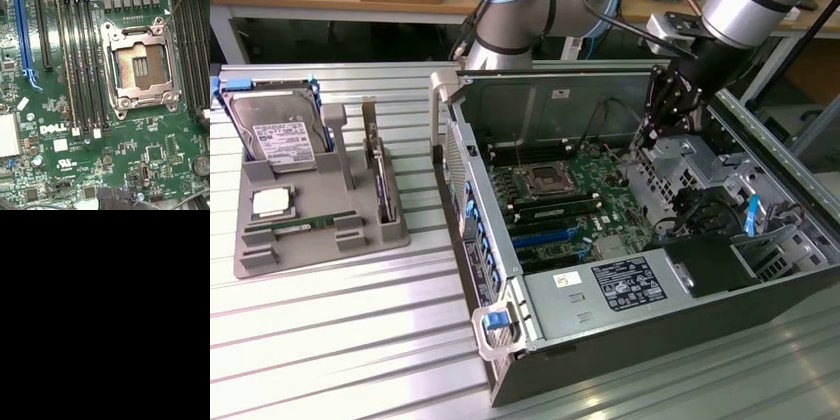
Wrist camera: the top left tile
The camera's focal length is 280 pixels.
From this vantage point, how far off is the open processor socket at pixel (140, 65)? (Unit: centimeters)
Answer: Approximately 29.7 centimeters.
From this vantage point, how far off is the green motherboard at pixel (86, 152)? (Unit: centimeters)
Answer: Approximately 28.8 centimeters.
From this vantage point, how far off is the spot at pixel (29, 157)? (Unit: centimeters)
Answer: Approximately 28.1 centimeters.
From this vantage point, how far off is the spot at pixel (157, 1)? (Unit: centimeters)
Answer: Approximately 29.8 centimeters.
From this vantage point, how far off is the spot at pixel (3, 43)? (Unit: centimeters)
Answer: Approximately 28.5 centimeters.
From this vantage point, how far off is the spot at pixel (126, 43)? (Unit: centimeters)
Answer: Approximately 29.3 centimeters.
